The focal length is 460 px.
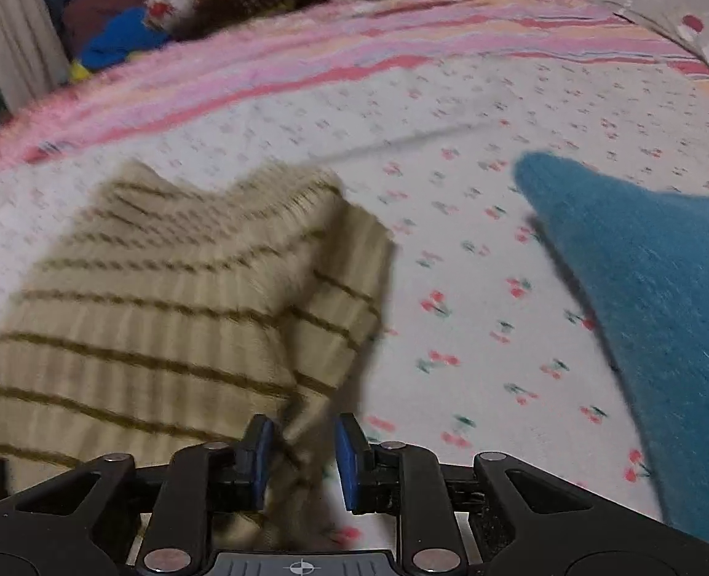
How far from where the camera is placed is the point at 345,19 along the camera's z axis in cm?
75.4

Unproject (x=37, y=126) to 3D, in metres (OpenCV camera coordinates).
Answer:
(-0.687, -0.376, 0.794)

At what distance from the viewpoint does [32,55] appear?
61.83 inches

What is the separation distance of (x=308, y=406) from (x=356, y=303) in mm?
61

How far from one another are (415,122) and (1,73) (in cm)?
226.9

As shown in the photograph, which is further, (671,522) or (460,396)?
(460,396)

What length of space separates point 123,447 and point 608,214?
0.718 ft

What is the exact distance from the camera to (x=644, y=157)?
12.29 inches

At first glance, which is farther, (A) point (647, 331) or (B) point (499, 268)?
(B) point (499, 268)

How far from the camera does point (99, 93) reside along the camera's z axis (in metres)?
0.812

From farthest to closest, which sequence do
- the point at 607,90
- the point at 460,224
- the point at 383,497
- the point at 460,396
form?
1. the point at 607,90
2. the point at 460,224
3. the point at 460,396
4. the point at 383,497

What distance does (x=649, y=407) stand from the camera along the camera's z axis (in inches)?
5.47

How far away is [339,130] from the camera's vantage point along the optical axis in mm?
405

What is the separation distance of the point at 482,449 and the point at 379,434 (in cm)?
4.3

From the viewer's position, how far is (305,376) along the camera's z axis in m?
0.180

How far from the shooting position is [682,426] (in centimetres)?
11.7

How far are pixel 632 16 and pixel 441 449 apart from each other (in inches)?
32.64

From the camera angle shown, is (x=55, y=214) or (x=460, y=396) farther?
(x=55, y=214)

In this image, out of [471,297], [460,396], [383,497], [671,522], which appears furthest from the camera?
[471,297]

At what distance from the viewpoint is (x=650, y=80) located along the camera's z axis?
43.7 cm

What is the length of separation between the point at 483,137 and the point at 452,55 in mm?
229

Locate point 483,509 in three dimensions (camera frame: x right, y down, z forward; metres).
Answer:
(0.026, 0.042, 0.078)

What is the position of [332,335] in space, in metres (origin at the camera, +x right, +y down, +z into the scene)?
(-0.009, 0.021, 0.197)
